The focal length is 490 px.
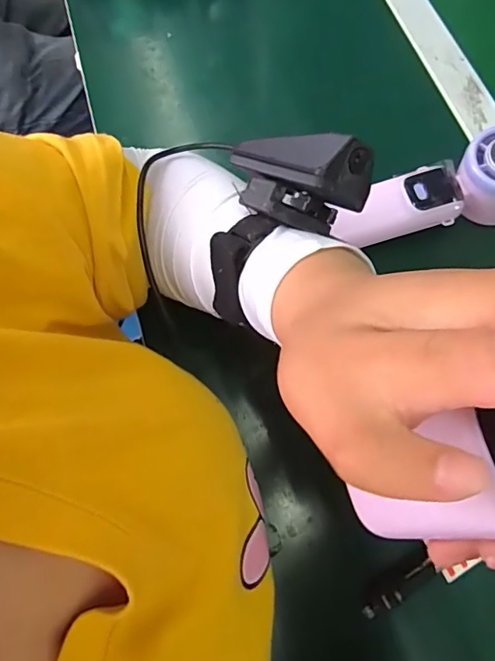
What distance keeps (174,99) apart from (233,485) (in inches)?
13.09

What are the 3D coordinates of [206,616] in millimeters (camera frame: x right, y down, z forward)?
(-16, 116, 223)

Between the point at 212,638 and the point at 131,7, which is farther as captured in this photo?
the point at 131,7

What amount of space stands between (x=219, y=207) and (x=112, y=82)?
25.8 cm

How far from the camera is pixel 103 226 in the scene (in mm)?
241

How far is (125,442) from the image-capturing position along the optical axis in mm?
215

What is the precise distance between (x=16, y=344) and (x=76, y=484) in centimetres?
5.7

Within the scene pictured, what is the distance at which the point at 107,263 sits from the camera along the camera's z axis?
0.246 m

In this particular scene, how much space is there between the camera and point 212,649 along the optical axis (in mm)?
220

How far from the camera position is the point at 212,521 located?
23.9 cm

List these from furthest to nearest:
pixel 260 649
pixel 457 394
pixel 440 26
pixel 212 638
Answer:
pixel 440 26
pixel 260 649
pixel 212 638
pixel 457 394

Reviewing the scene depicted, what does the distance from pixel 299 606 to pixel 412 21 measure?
535mm

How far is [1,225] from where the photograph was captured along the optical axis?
0.651 feet

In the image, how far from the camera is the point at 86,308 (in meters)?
0.238

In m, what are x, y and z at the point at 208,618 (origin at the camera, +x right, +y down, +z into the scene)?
(-0.016, 0.116, 0.222)

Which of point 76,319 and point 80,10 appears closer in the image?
point 76,319

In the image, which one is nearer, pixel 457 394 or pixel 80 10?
pixel 457 394

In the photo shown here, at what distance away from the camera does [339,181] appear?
0.197 metres

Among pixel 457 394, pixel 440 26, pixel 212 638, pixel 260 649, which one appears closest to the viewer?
pixel 457 394

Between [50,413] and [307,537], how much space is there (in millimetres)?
324

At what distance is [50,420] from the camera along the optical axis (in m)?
0.195

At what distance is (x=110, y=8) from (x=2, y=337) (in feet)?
1.364

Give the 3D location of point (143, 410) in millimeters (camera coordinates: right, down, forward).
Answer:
(-46, 34, 228)
